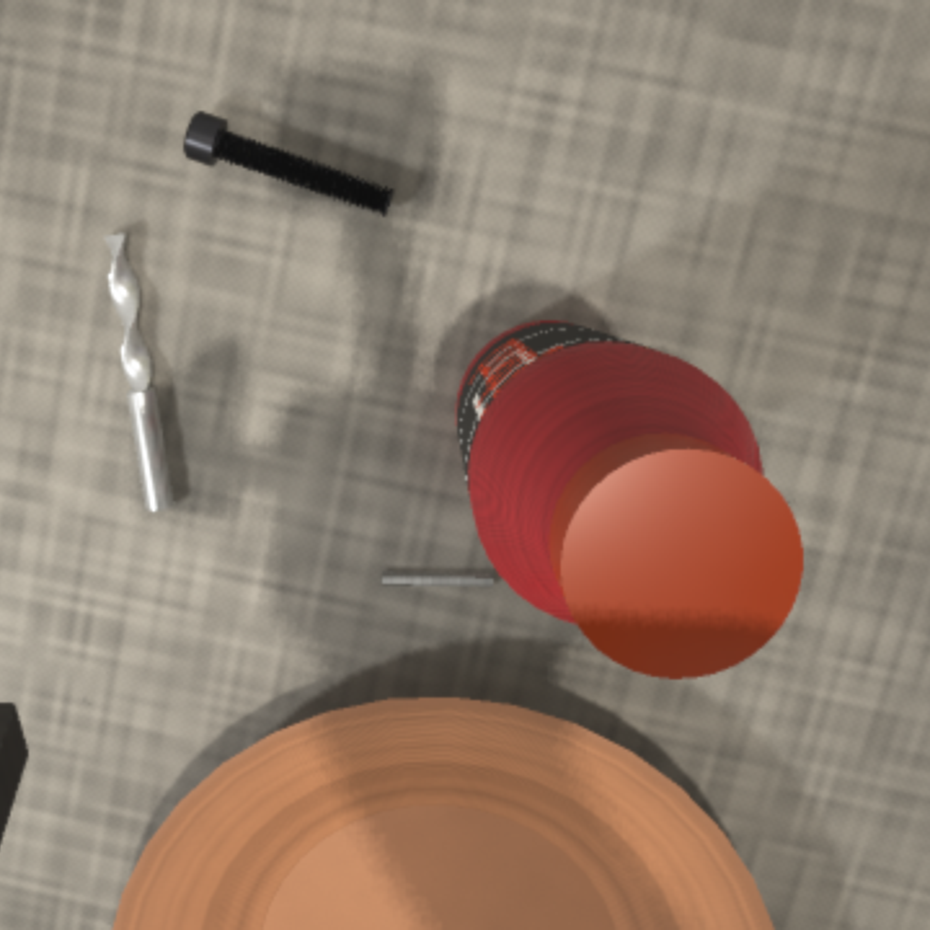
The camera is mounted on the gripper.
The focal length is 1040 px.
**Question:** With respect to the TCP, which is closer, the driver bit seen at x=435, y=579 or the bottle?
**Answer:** bottle

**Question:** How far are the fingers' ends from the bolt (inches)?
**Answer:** 8.1

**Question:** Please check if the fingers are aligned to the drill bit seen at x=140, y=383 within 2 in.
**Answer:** nope

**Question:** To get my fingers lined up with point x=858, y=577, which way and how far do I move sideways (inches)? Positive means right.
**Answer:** 4.6

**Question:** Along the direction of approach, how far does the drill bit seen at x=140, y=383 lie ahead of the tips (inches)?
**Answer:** 7.1

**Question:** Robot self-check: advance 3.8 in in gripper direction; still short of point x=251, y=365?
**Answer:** yep

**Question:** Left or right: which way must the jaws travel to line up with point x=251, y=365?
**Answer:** left

